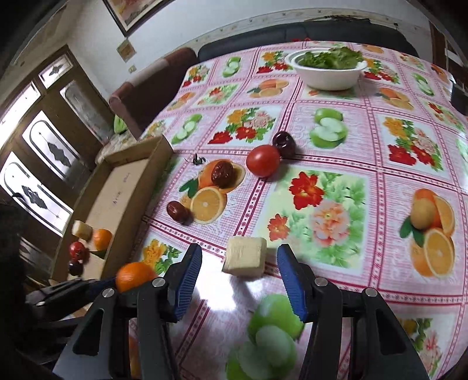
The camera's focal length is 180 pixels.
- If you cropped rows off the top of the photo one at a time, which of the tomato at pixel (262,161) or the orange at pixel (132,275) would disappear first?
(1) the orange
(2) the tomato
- (2) the tomato
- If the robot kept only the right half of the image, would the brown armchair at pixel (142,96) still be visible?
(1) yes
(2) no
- (2) no
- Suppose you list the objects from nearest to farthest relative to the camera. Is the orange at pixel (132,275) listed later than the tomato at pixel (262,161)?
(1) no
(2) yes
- (1) no
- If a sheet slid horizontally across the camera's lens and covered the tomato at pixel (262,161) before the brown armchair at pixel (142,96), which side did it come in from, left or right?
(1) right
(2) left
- (1) right
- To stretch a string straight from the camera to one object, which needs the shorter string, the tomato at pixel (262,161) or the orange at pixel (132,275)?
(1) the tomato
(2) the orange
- (2) the orange
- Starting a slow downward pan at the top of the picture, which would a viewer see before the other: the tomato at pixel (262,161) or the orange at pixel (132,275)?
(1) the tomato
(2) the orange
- (1) the tomato
